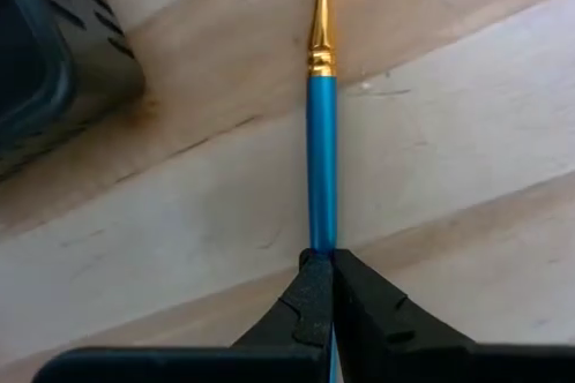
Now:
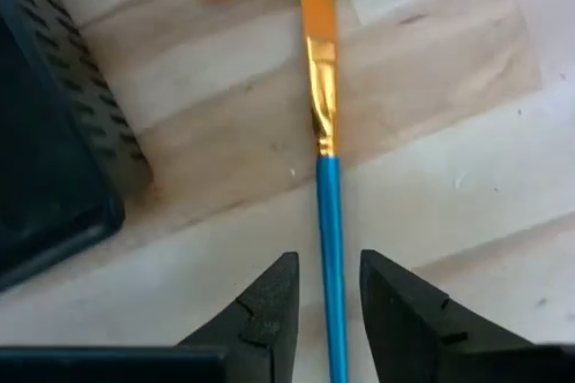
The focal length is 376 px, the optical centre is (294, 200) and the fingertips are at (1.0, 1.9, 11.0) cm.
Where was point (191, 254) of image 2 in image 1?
[187, 186]
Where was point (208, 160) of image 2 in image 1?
[213, 64]
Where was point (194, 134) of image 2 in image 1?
[197, 28]
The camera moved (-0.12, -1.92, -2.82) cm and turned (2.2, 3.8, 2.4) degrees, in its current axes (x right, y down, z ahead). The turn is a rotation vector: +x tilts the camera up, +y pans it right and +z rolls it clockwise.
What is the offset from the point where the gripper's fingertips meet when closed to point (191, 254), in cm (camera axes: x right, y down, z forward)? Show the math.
Match in image 1: (187, 186)
Lens distortion: small
Corrected for the turn = (187, 186) rotated by (-2.2, -3.8, -2.4) degrees = (159, 205)
Shift in y = 205 - 254 = -49 px
Pixels from centre = 205 - 200 = 5 px
Depth = (focal length × move down - pixels from centre × move ahead) / shift = (376 × (-1.92) - 5 × (-2.82)) / (-49) = (-721.92 - (-14.1)) / (-49) = -707.82 / (-49) = 14.4 cm
Right of the camera = (x - centre x) × depth / focal length = (191 - 294) × 14.4 / 376 = -3.9 cm
Down from the camera = (y - centre y) × depth / focal length = (254 - 200) × 14.4 / 376 = 2.1 cm
From the fingertips = (right, down, depth) - fingertips = (-3.9, 2.1, 14.4) - (1.0, 1.9, 11.0) = (-4.9, 0.2, 3.4) cm
Would the fingertips close on that exact spot? no
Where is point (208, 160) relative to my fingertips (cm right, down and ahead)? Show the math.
Match in image 1: (213, 64)
Lens distortion: small
Corrected for the turn = (213, 64) rotated by (-2.2, -3.8, -2.4) degrees = (182, 82)
Shift in y = 82 - 160 = -78 px
Pixels from centre = 82 - 200 = -118 px
Depth = (focal length × move down - pixels from centre × move ahead) / shift = (376 × (-1.92) - (-118) × (-2.82)) / (-78) = (-721.92 - 332.76) / (-78) = -1054.68 / (-78) = 13.5 cm
Right of the camera = (x - centre x) × depth / focal length = (208 - 294) × 13.5 / 376 = -3.1 cm
Down from the camera = (y - centre y) × depth / focal length = (160 - 200) × 13.5 / 376 = -1.4 cm
From the fingertips = (right, down, depth) - fingertips = (-3.1, -1.4, 13.5) - (1.0, 1.9, 11.0) = (-4.1, -3.3, 2.5) cm
Would the fingertips close on that exact spot? no
